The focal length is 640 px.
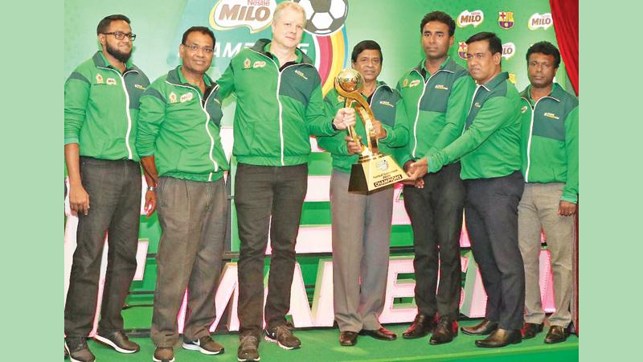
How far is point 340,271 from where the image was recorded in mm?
3867

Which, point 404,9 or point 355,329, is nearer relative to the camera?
point 355,329

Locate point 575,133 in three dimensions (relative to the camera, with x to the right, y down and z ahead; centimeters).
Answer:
(157, -30, 395)

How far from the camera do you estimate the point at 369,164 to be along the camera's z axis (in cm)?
354

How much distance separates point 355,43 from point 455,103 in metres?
1.17

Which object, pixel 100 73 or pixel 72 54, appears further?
pixel 72 54

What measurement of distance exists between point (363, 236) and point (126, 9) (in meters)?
2.23

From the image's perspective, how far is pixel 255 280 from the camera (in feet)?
11.9

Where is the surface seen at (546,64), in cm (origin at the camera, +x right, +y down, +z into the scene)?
(142, -73, 402)

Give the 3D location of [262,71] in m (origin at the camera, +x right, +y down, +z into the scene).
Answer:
(-0.34, -0.62, 3.62)

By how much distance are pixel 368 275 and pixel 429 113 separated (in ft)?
3.48

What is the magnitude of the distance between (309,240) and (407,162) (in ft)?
3.20

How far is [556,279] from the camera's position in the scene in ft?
13.3

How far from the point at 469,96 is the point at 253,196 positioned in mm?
1461

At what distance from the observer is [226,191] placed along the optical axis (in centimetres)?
376

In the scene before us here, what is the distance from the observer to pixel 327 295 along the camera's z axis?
4.28m

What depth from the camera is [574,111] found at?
156 inches

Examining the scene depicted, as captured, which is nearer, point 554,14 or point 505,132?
point 505,132

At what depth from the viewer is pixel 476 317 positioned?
4.51 metres

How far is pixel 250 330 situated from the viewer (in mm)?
3611

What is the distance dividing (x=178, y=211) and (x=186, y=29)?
5.07 feet
